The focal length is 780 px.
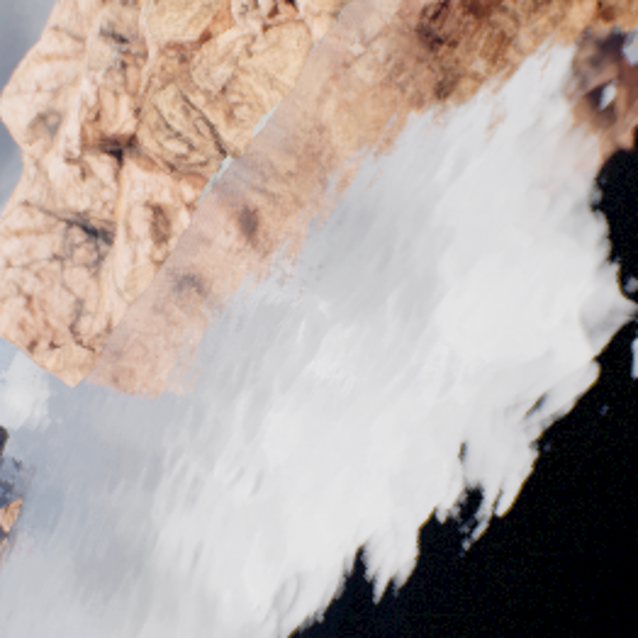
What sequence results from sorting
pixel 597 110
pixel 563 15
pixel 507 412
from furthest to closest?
pixel 563 15
pixel 597 110
pixel 507 412

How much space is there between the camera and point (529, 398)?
135 feet

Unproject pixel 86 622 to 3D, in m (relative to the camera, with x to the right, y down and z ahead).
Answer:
(-23.39, 30.41, 75.35)

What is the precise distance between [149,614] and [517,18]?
2268 inches

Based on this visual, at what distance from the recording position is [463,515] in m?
40.5

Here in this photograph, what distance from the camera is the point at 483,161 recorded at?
57863 millimetres

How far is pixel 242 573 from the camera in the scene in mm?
55301

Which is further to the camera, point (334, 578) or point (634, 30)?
point (634, 30)

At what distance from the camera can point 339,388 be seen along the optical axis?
57.8 metres

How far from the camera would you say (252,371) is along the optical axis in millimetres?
73536

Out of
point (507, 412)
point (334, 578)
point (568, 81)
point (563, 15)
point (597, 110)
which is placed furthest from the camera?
point (563, 15)

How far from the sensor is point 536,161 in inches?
2056

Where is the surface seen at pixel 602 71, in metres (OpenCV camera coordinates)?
(17.24, -15.34, 51.54)

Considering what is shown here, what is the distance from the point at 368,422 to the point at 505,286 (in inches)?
487

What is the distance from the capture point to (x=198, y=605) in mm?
58194

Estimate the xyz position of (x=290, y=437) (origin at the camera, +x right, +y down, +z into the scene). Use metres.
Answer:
(-2.38, 9.10, 60.13)

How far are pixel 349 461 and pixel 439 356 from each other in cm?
906

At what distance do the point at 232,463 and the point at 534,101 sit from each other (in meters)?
36.6

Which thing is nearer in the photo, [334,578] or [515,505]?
[515,505]

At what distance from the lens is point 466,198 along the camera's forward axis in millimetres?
57217

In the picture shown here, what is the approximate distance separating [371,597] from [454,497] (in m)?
7.18

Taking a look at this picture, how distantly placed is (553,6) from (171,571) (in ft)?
177

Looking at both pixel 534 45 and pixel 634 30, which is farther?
pixel 534 45
